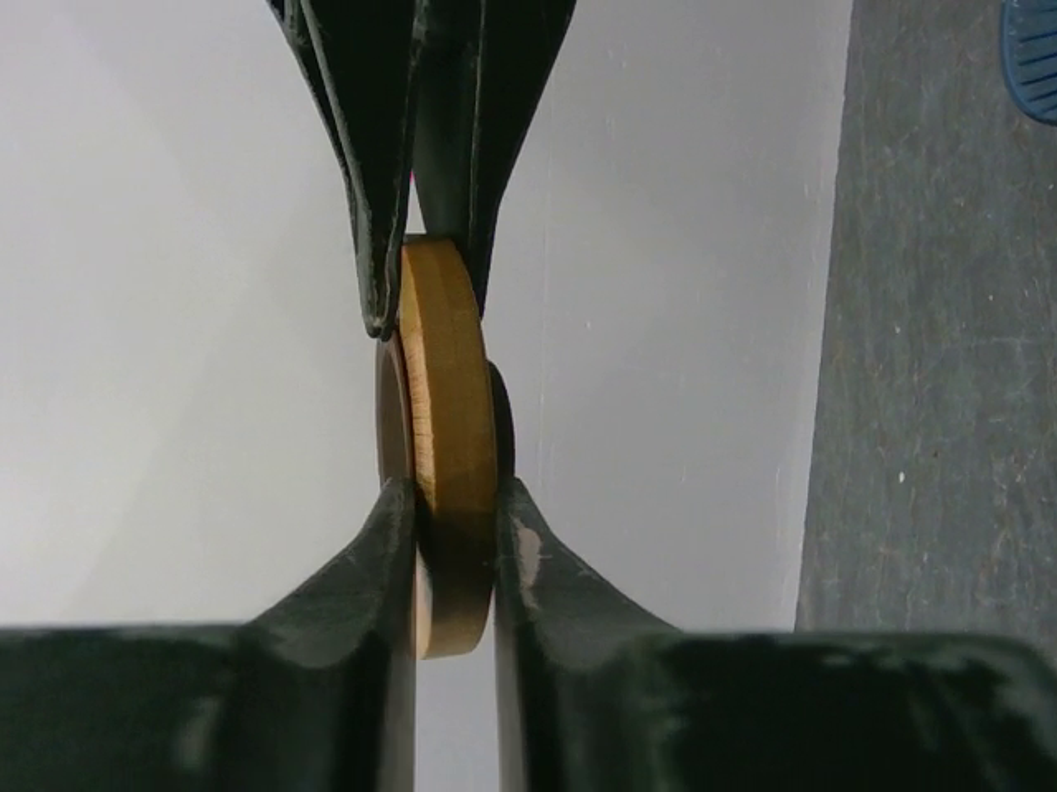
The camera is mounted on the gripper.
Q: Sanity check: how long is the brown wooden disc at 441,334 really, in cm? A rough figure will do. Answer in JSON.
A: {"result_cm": 8}
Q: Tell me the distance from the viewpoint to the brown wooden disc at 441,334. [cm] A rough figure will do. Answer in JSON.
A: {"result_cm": 13}
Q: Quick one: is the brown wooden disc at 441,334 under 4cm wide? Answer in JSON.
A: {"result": true}
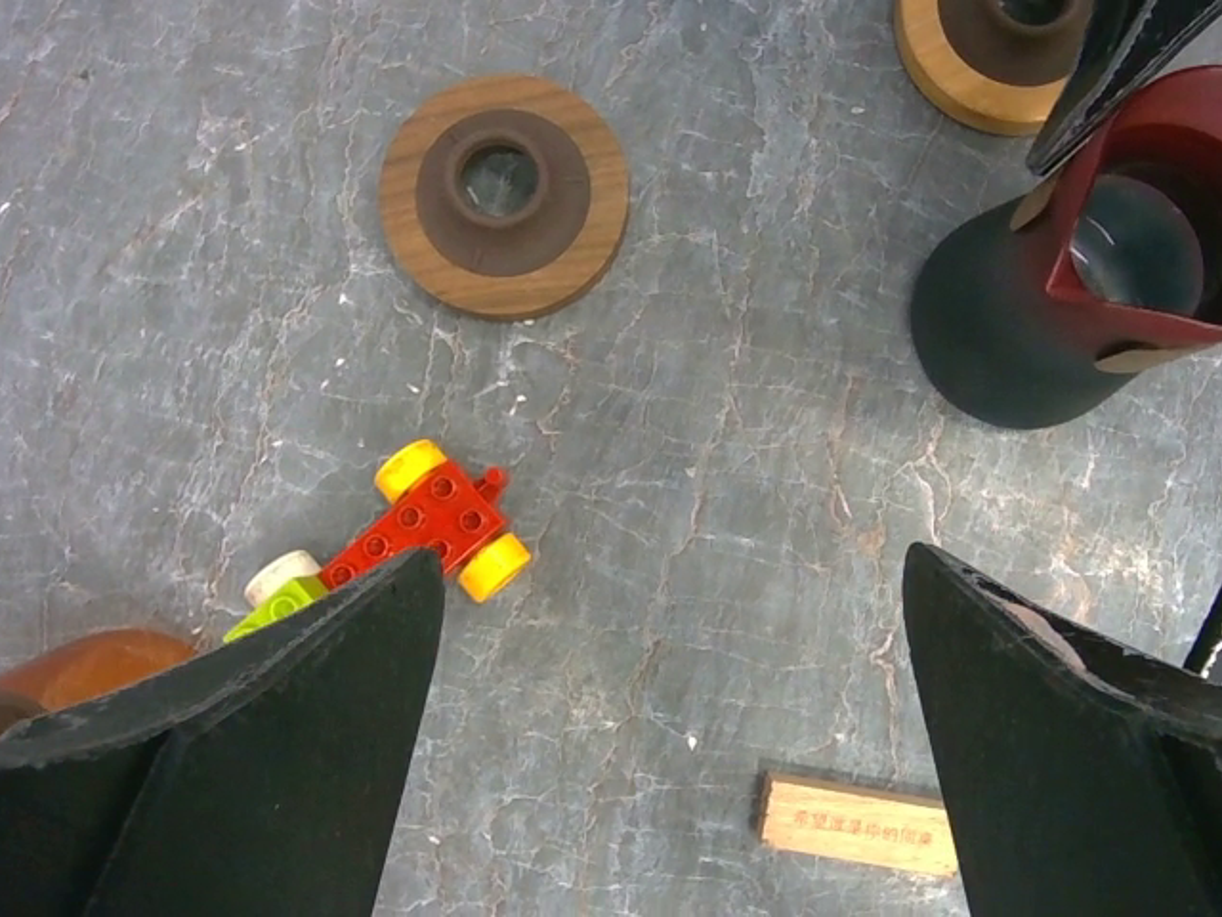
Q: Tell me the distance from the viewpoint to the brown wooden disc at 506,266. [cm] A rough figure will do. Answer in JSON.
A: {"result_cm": 32}
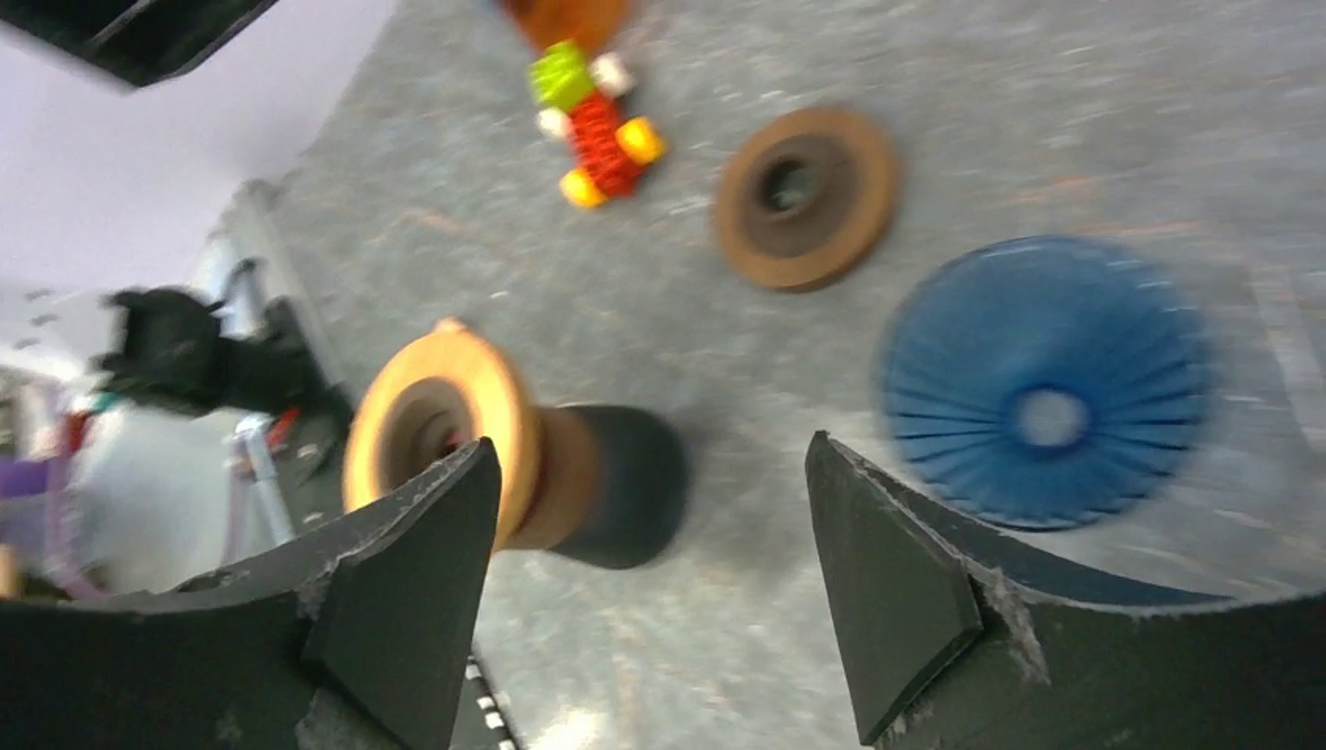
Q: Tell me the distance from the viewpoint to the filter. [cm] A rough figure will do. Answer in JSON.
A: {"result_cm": 27}
